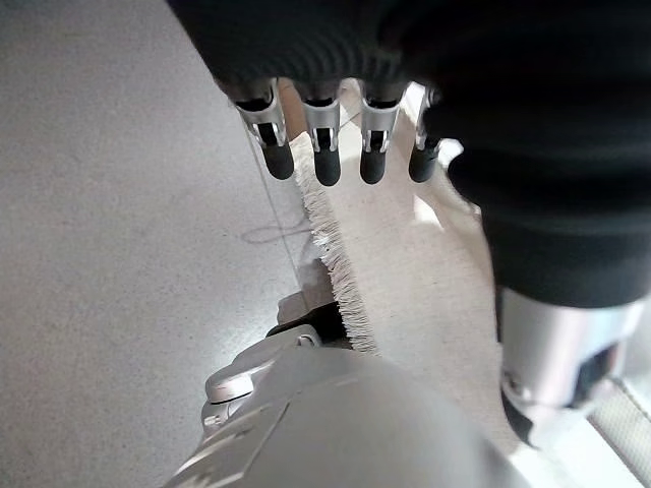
What depth would a depth sensor at the camera report for the spot at 66,339?
(a) 53.7 centimetres
(b) 36.3 centimetres
Answer:
a
How far is the spot at 308,431 from where the picture was taken?
(a) 15.9 centimetres
(b) 10.5 centimetres
Answer:
a
Measure the spot at 308,431 to the spot at 66,339, straight line.
(a) 148.2 centimetres
(b) 92.6 centimetres
(c) 57.9 centimetres
(d) 237.1 centimetres
Answer:
c
